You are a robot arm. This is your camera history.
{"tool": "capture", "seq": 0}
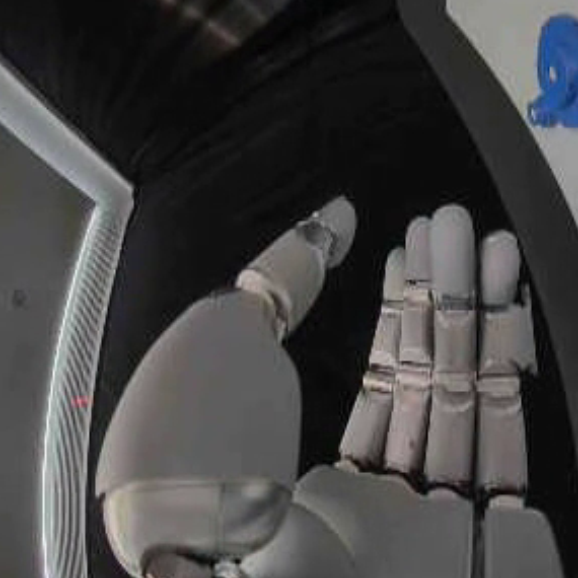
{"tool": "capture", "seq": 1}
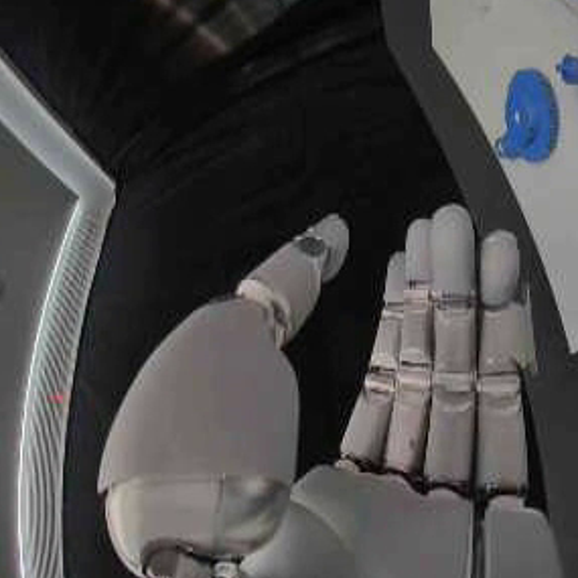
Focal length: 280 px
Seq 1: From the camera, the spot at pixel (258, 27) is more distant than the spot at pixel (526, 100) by 3.2 ft.
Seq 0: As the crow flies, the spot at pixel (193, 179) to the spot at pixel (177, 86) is 1.4 ft.
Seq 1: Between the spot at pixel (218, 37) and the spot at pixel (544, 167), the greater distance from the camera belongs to the spot at pixel (218, 37).
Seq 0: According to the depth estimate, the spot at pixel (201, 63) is 3.9 ft from the camera.
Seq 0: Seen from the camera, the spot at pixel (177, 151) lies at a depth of 5.1 ft.
